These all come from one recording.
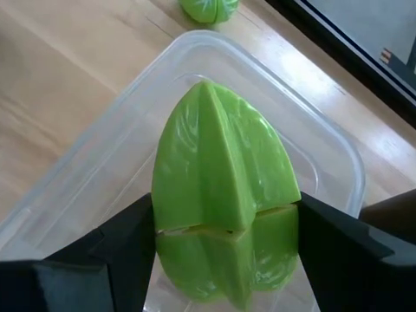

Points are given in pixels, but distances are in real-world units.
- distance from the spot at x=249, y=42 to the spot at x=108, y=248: 0.242 m
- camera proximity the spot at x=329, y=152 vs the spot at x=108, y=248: The spot at x=108, y=248
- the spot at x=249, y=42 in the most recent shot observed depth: 0.262 m
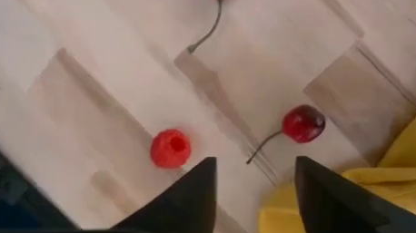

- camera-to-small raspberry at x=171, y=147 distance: 0.169 m
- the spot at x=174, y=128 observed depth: 0.186 m
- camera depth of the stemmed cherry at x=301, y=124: 0.149 m
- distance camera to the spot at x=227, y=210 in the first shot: 0.087 m
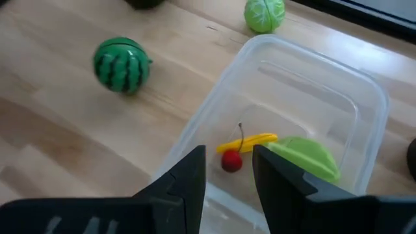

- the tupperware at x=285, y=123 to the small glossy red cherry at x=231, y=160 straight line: 0.078 m
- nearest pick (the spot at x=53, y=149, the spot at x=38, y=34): The spot at x=53, y=149
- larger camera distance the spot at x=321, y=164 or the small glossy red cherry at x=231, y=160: The small glossy red cherry at x=231, y=160
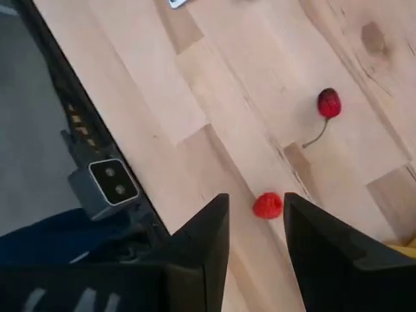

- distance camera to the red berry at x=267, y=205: 0.237 m
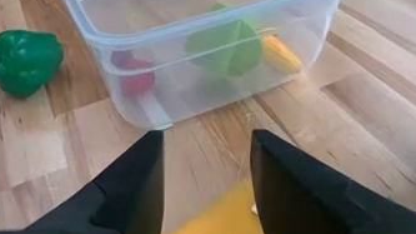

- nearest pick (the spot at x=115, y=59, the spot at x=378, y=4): The spot at x=115, y=59
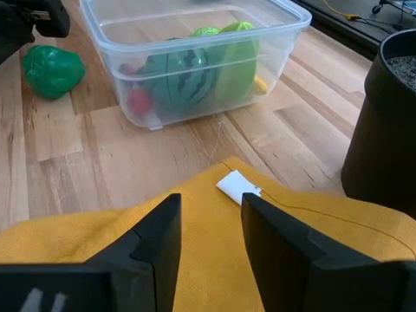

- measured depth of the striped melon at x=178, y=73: 0.214 m
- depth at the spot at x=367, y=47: 0.388 m
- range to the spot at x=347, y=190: 0.220 m
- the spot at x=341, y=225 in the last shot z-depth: 0.164 m
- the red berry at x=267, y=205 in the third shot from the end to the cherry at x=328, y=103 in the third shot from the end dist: 0.098 m
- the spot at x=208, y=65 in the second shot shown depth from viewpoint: 0.173 m
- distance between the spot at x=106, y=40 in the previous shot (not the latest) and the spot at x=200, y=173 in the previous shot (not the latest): 0.096 m
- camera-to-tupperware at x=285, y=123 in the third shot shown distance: 0.243 m
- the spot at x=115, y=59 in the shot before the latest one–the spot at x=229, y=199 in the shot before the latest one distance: 0.092 m
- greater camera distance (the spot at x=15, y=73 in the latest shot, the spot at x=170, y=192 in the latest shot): The spot at x=15, y=73 in the latest shot
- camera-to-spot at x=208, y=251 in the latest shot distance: 0.170 m
